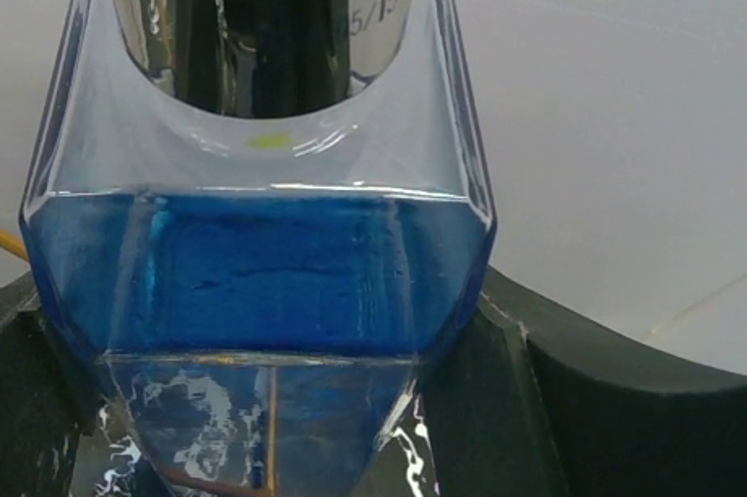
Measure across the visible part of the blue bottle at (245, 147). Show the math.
Real size ≈ 5.6 cm
Opposite edges: (48, 108), (491, 196)
Size in pixels = √((491 - 48)² + (196 - 108)²) = 452 px
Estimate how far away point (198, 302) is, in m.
0.082
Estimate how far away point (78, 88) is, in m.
0.088
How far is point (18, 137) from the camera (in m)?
0.235
